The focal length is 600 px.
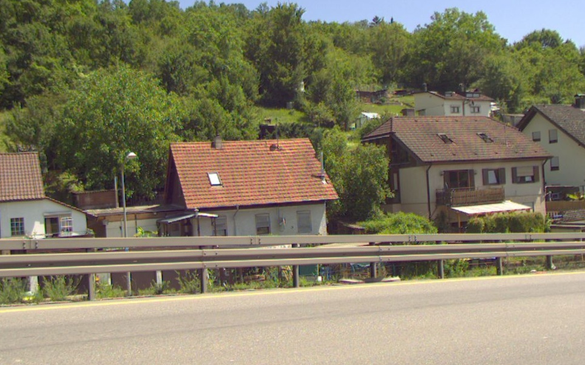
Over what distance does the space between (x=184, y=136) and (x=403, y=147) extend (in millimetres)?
17144

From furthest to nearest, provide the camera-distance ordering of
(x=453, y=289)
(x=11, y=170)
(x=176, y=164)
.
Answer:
(x=176, y=164), (x=11, y=170), (x=453, y=289)

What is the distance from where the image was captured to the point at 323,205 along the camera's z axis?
45995 mm

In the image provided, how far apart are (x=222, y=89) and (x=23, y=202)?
27959mm

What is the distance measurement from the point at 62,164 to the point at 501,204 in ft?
114

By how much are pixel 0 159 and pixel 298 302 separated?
3308cm

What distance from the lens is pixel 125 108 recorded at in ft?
147

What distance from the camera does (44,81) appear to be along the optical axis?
5823 centimetres

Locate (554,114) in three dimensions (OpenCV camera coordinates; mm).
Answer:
(26867, -6676, 65461)

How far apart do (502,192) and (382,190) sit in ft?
36.0

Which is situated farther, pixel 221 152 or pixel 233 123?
pixel 233 123

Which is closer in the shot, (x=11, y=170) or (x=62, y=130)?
(x=11, y=170)

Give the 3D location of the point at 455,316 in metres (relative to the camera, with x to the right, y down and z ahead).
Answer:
(2.10, 1.69, 8.06)

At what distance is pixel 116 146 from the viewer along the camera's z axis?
46000 mm

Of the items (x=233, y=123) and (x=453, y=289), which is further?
(x=233, y=123)

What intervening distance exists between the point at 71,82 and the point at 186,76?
44.7ft

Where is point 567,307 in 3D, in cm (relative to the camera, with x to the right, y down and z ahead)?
(391, 173, 902)

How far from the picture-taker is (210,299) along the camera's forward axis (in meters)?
8.58

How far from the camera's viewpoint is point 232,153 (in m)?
42.2

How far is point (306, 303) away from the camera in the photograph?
28.0 ft

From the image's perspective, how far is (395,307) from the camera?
27.9 ft

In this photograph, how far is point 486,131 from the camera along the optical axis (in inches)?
1959

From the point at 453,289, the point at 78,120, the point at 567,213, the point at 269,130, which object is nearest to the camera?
the point at 453,289
